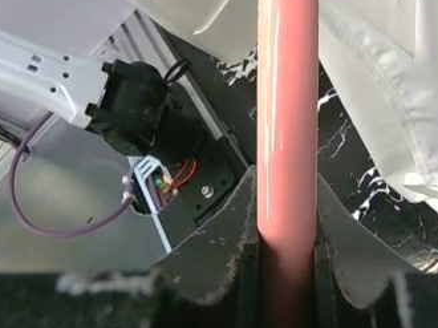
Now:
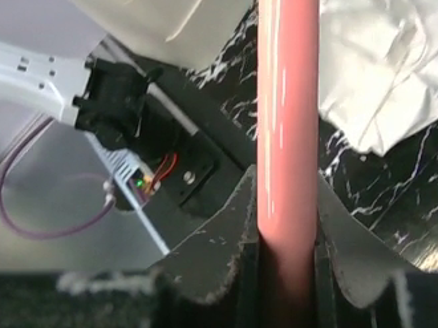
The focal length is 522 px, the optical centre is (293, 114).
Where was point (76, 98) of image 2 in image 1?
[89, 106]
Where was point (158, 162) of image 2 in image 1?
[177, 167]
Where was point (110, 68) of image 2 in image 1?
[130, 72]
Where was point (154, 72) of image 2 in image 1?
[183, 63]
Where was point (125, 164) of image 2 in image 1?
[145, 160]
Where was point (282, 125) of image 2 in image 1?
moved
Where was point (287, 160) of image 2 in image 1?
moved
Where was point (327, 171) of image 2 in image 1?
[355, 214]
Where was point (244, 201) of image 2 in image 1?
on the gripper
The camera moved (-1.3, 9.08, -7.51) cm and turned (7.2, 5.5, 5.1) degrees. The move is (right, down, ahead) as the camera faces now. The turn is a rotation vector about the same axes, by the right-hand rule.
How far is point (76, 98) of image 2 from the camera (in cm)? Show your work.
Same point in image 1: (89, 106)
Lens distortion: small
Without the rotation = (89, 106) rotated by (-7.2, -5.5, -5.1) degrees = (30, 194)
Disparity in y = 194 - 98 = 96 px
Pixels from centre = 194 - 114 = 80 px
Depth = (focal length * move down - pixels from centre * move ahead) / disparity = (522 * 9.08 - 80 * (-7.51)) / 96 = (4739.76 - (-600.8)) / 96 = 5340.56 / 96 = 55.6 cm
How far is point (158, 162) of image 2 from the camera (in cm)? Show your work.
Same point in image 1: (177, 167)
Lens distortion: small
Without the rotation = (177, 167) rotated by (-7.2, -5.5, -5.1) degrees = (128, 250)
Disparity in y = 250 - 162 = 88 px
Pixels from centre = 250 - 114 = 136 px
Depth = (focal length * move down - pixels from centre * move ahead) / disparity = (522 * 9.08 - 136 * (-7.51)) / 88 = (4739.76 - (-1021.36)) / 88 = 5761.12 / 88 = 65.5 cm
